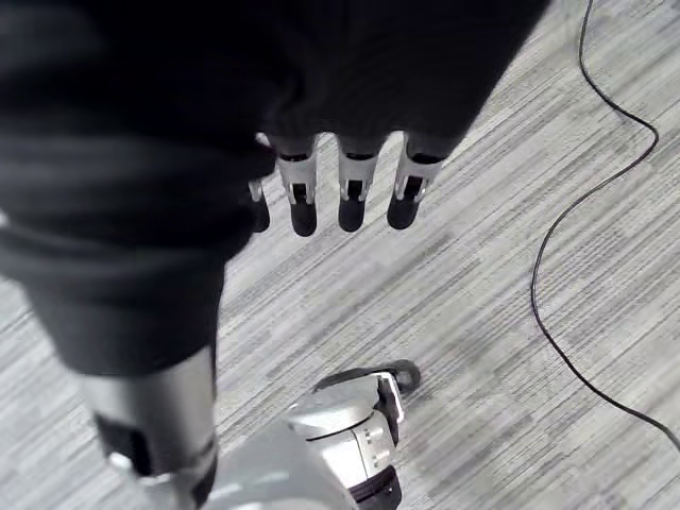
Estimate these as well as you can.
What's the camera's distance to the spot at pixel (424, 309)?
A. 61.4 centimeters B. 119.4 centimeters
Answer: A.
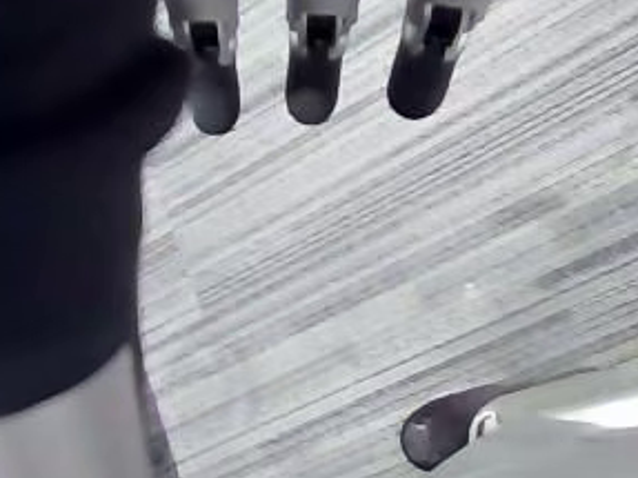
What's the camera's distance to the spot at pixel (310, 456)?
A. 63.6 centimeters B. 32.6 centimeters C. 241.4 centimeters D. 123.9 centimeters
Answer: A.
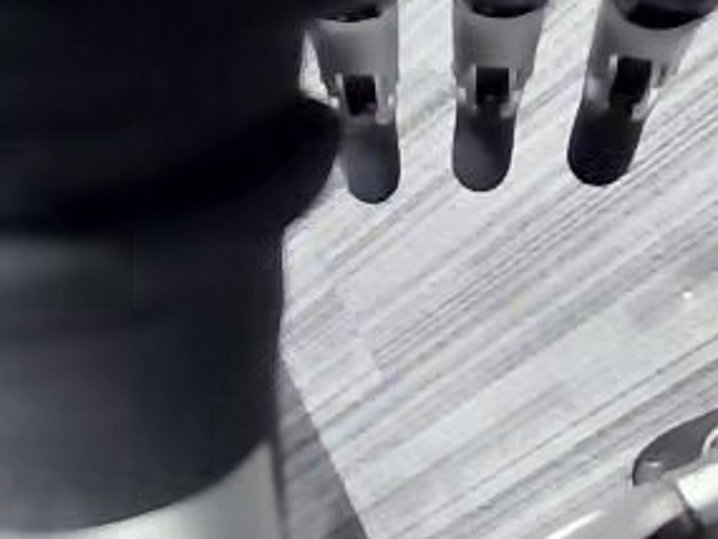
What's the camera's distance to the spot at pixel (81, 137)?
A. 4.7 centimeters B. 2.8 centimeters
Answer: A.
